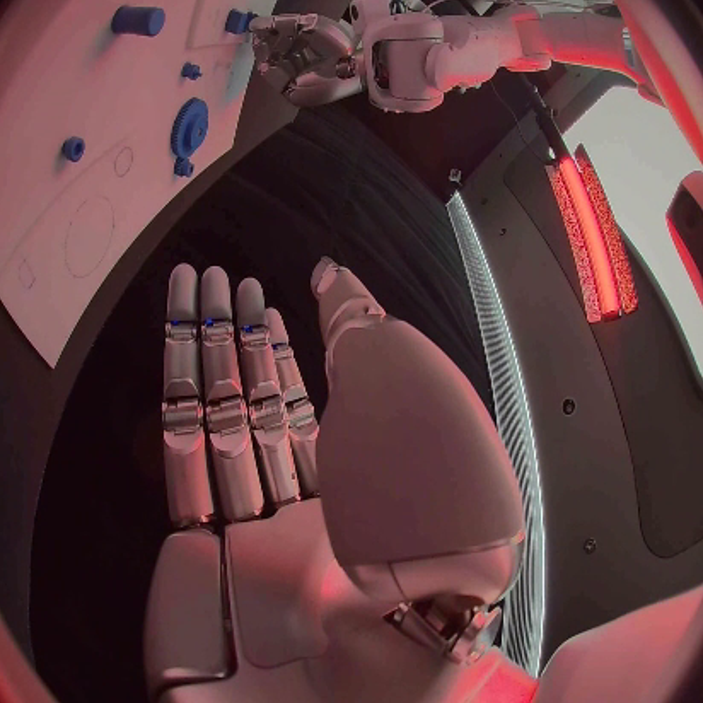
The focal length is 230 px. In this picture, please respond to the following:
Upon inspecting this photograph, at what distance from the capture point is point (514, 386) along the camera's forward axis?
1515 millimetres

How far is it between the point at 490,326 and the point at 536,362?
56.3cm

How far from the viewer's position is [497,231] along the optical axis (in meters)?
2.093

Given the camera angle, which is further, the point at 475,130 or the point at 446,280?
the point at 475,130

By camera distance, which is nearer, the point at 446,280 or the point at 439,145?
the point at 446,280

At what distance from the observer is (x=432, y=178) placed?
2758mm

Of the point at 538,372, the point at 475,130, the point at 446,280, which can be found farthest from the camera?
the point at 475,130

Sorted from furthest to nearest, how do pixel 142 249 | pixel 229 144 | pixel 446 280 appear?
pixel 446 280
pixel 229 144
pixel 142 249

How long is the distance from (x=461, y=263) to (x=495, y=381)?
121.9 cm

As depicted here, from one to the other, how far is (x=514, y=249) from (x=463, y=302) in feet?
2.366

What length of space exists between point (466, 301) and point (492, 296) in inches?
10.60

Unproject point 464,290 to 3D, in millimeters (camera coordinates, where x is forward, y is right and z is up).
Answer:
(2124, 1137, 489)

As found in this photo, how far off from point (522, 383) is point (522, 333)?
1.114ft

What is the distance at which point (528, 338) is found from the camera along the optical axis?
4.983 ft

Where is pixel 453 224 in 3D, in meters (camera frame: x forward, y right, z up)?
(2.809, 1.392, 1.394)

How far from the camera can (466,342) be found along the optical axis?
1.693 metres

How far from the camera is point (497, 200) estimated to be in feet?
7.138

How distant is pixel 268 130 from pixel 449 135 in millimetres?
3055

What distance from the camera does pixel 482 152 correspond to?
2.505 meters

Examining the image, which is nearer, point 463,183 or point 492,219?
point 492,219

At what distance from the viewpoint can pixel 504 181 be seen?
83.86 inches

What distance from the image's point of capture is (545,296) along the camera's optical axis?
1449 mm

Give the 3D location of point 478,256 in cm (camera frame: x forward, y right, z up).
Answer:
(226.4, 141.3, 84.6)
